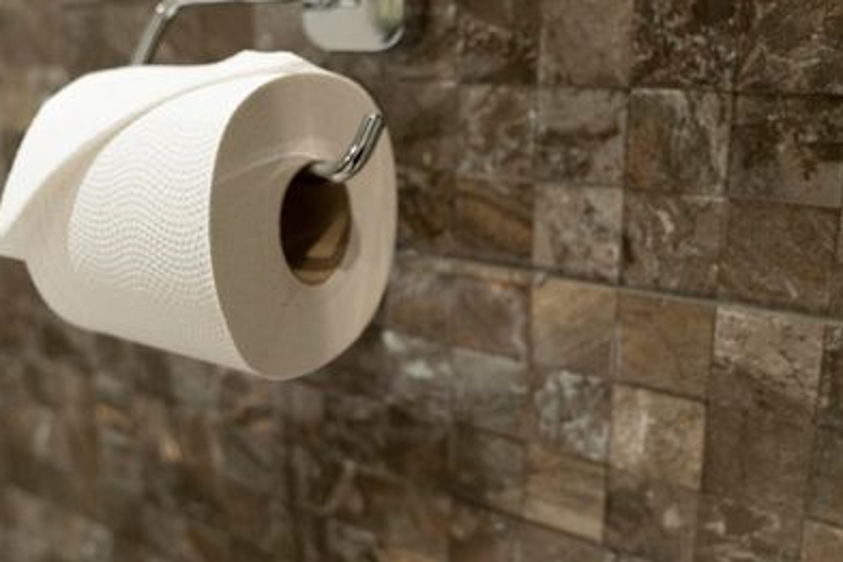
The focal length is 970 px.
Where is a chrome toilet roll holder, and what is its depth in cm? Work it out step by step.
Position in the image: (327, 16)
Opposite edges: (149, 20), (404, 13)
Size in pixels = sqrt((404 - 149)^2 + (20 - 13)^2) = 255 px
Real size ≈ 9.4 cm
Depth = focal length * real size / size in pixels = 970 * 9.4 / 255 = 35.8 cm
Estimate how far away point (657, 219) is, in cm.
32.7
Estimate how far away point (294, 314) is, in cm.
30.9
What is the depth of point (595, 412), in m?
0.351
